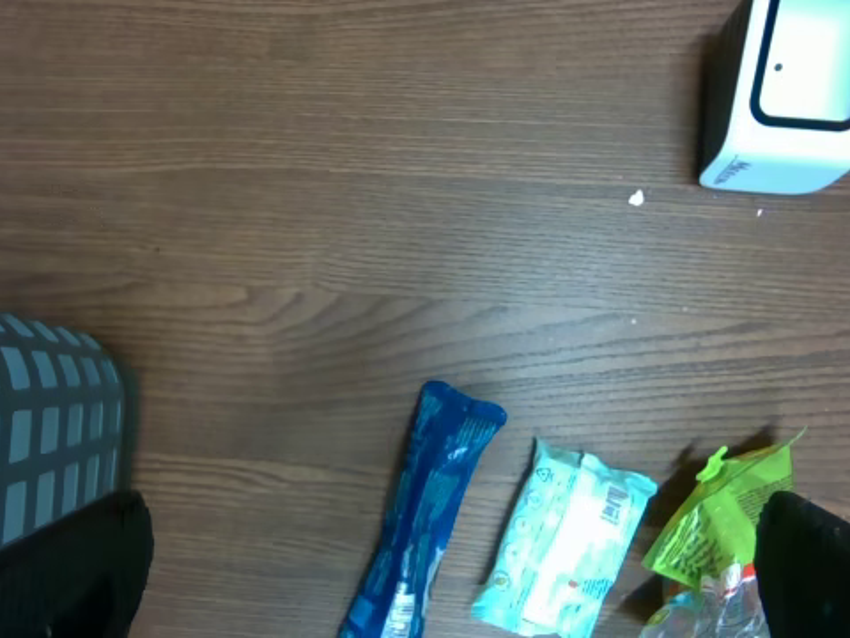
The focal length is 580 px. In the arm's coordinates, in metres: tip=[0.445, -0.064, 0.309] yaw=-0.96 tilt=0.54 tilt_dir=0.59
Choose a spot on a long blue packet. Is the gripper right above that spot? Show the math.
Long blue packet: pixel (461, 422)
Where the gripper would land: (437, 409)
Error right in the image ≈ 0.015 m
Error up in the image ≈ -0.008 m
Image right, in the arm's axes = (cos(yaw), sin(yaw)) = (cos(-0.96), sin(-0.96)) = (0.574, -0.819)
Image up, in the arm's axes = (-sin(yaw), cos(yaw)) = (0.819, 0.574)
Move = error right · image right + error up · image up = 0.015 · (0.574, -0.819) + (-0.008) · (0.819, 0.574) = (0.002, -0.017) m
Target = tip + move = (0.445, -0.064) + (0.002, -0.017) = (0.447, -0.081) m
Length of the move = √(0.002² + (-0.017)²) = 0.017 m
Lined up (within 0.02 m)? 0.017 < 0.02, so yes
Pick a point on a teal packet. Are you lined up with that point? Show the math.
Teal packet: pixel (581, 502)
Where the gripper would land: (437, 409)
Error right in the image ≈ 0.094 m
Error up in the image ≈ -0.059 m
Image right, in the arm's axes = (cos(yaw), sin(yaw)) = (cos(-0.96), sin(-0.96)) = (0.574, -0.819)
Image up, in the arm's axes = (-sin(yaw), cos(yaw)) = (0.819, 0.574)
Move = error right · image right + error up · image up = 0.094 · (0.574, -0.819) + (-0.059) · (0.819, 0.574) = (0.006, -0.111) m
Target = tip + move = (0.445, -0.064) + (0.006, -0.111) = (0.451, -0.175) m
Length of the move = √(0.006² + (-0.111)²) = 0.111 m
Lined up (within 0.02 m)? 0.111 ≥ 0.02, so no
